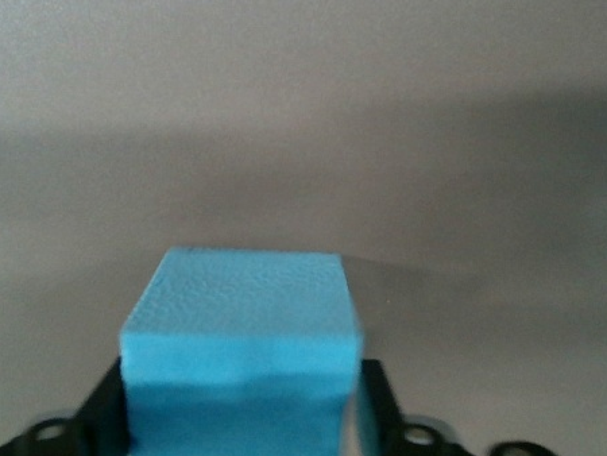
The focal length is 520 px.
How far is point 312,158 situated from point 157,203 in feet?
0.17

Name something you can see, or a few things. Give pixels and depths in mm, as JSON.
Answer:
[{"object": "sky-blue block", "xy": [240, 382], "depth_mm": 125}]

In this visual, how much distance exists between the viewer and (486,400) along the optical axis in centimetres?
20.1

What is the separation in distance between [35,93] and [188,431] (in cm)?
11.1

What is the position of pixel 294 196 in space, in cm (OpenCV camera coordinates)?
(-0.3, -1.0, 17.0)

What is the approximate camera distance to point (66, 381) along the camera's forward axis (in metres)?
0.20

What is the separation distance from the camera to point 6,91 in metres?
0.16

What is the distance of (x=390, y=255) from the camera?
178 mm

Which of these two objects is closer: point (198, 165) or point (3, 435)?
point (198, 165)

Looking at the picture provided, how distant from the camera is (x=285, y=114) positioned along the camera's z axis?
0.526 feet

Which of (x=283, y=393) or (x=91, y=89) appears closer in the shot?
(x=283, y=393)

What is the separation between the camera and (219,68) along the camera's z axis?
155 mm

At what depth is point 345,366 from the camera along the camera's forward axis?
0.13 meters

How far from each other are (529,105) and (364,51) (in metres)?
0.05

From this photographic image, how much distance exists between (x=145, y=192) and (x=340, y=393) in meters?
0.09

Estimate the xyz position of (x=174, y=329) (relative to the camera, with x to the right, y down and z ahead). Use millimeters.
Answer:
(-30, 24, 123)

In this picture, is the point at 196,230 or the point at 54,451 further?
the point at 196,230

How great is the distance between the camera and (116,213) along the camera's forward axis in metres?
0.17
